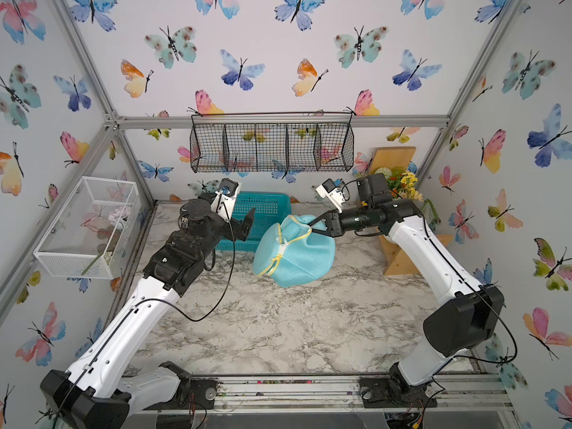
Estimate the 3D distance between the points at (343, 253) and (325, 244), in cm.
39.1
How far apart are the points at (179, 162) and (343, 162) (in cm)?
65.1
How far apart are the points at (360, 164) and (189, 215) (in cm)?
85.9
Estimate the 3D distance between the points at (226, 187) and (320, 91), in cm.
57.6
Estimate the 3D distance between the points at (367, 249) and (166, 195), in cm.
91.2
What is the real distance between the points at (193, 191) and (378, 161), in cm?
79.0
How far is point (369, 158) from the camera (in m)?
1.084
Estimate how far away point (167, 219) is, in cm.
117.6
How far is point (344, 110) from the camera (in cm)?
95.3
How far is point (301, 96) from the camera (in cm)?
92.0
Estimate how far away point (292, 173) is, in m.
1.150
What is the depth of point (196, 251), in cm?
50.6
